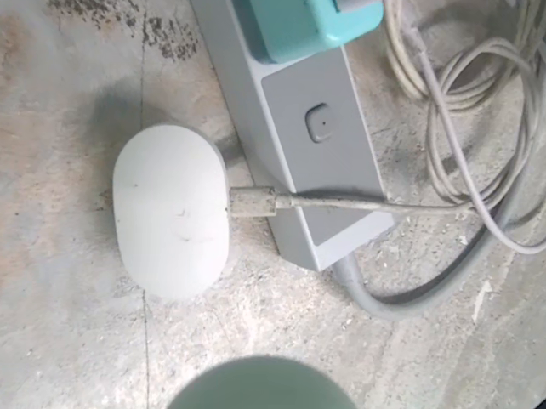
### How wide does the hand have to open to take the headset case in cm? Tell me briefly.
A gripper closing on the headset case needs an opening of about 4.1 centimeters.

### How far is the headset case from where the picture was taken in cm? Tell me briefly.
The distance from the camera to the headset case is 19.9 centimeters.

